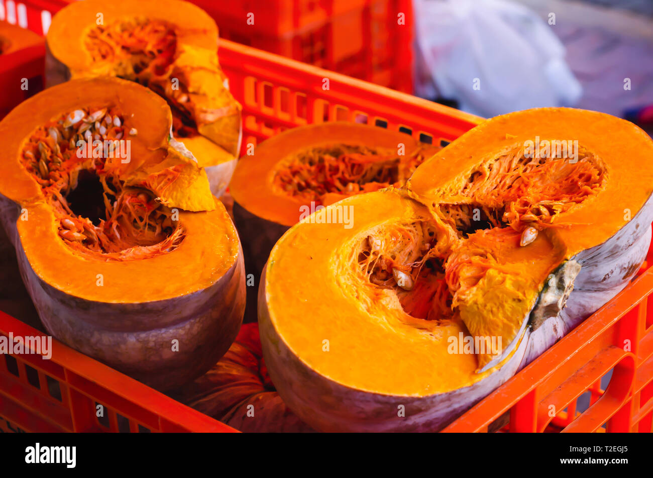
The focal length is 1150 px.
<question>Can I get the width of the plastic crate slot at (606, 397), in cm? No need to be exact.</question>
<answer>5 centimeters.</answer>
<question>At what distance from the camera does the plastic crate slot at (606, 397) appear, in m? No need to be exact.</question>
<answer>0.89 meters.</answer>
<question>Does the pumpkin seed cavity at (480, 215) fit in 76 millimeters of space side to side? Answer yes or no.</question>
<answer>No.</answer>
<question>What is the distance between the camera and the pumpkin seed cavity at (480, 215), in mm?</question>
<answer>894 millimeters.</answer>
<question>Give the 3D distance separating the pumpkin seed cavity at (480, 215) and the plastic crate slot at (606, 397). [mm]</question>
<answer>172 millimeters.</answer>
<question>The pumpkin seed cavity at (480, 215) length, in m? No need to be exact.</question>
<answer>0.21 meters.</answer>
